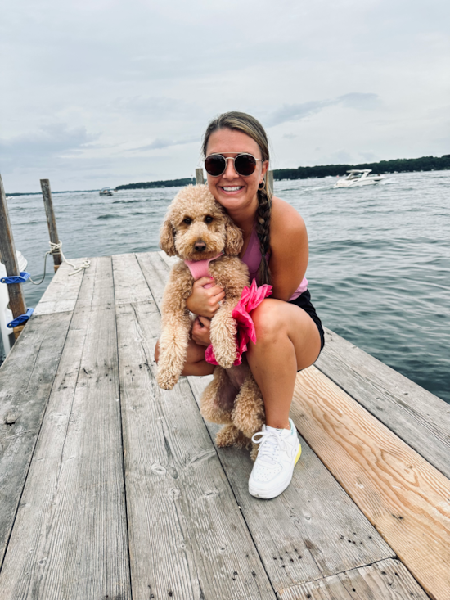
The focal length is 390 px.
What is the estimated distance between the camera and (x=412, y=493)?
5.14 feet

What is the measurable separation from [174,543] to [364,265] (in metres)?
7.27

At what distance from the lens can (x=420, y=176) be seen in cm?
4778

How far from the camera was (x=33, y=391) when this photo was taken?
2.50 m

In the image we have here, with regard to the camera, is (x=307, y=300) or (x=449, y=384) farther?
(x=449, y=384)

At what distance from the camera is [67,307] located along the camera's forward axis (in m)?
4.19

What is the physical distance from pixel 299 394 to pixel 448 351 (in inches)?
101

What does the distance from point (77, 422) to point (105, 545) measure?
2.86 ft

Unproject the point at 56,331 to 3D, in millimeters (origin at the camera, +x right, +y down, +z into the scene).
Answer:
(-1519, 281, 3502)

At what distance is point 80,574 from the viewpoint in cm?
131

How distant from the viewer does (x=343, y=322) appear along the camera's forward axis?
513 centimetres

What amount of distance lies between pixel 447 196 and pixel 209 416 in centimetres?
2253

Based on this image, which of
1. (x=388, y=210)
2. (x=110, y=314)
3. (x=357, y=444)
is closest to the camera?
(x=357, y=444)

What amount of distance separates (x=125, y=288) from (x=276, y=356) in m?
3.58

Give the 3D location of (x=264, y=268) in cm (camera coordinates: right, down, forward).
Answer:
(18, -14, 180)

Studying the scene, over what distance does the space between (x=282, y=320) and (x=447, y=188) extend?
1118 inches

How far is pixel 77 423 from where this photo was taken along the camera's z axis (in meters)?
2.15

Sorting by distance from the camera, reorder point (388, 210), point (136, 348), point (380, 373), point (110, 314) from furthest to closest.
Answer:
1. point (388, 210)
2. point (110, 314)
3. point (136, 348)
4. point (380, 373)

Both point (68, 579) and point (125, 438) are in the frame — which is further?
point (125, 438)

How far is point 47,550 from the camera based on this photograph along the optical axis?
140 centimetres

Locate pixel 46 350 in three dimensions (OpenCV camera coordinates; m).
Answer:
(-1.43, 0.41, 3.10)

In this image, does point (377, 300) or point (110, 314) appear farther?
point (377, 300)

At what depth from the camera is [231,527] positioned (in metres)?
1.45
